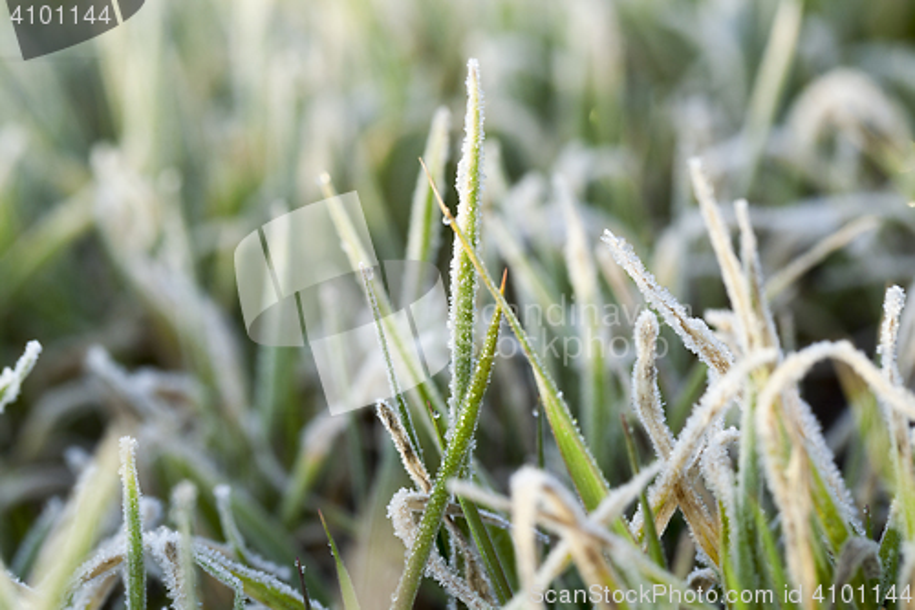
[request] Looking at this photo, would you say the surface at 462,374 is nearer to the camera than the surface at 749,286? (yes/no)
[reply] No.
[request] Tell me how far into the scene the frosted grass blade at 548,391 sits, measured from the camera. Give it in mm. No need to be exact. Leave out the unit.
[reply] 186
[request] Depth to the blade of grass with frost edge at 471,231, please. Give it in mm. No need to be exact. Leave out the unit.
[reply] 193
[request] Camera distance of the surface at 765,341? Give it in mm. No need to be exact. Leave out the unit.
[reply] 174
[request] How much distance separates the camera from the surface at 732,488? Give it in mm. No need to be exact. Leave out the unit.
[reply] 183
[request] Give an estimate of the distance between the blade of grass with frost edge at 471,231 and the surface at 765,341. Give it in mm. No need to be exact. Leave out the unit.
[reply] 53
